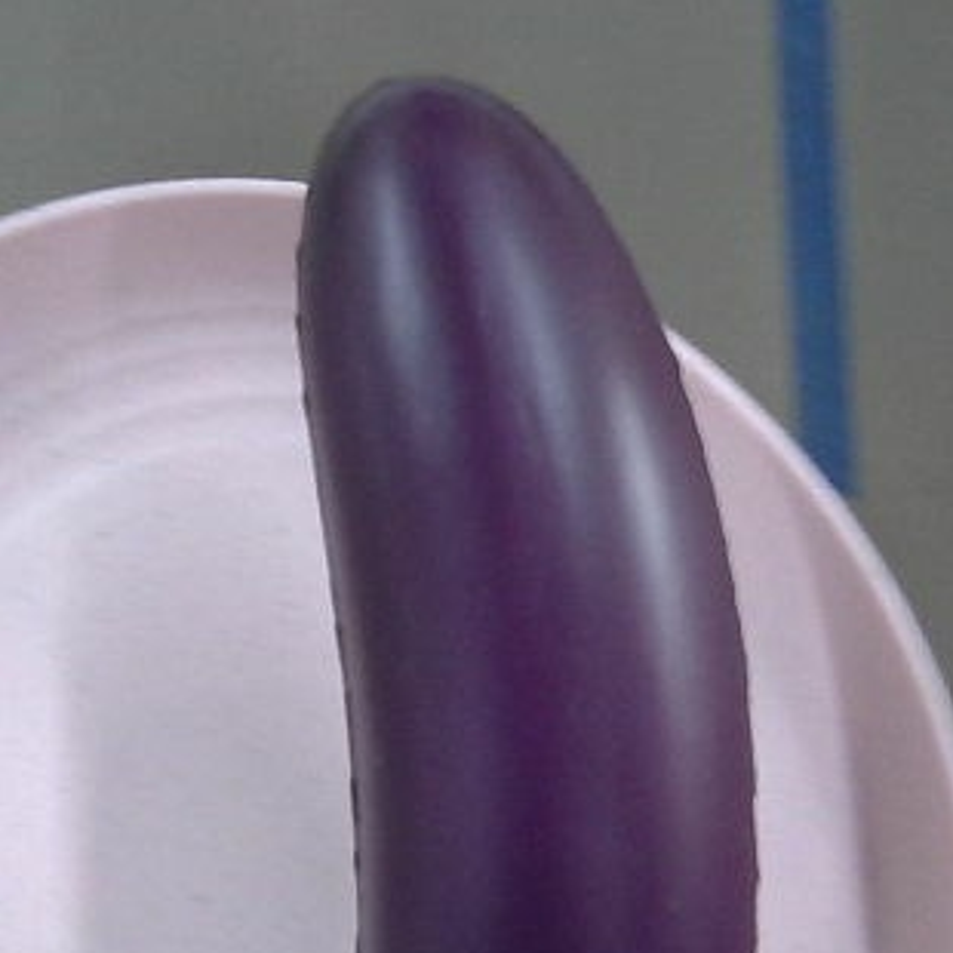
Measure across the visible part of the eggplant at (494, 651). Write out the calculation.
Physical size ≈ 4.1 cm
Edge pixels: (342, 656), (741, 645)
Size in pixels = √((741 − 342)² + (656 − 645)²) = 399 px
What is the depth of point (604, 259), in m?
0.168
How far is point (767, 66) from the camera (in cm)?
25.3
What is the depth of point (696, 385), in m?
0.222
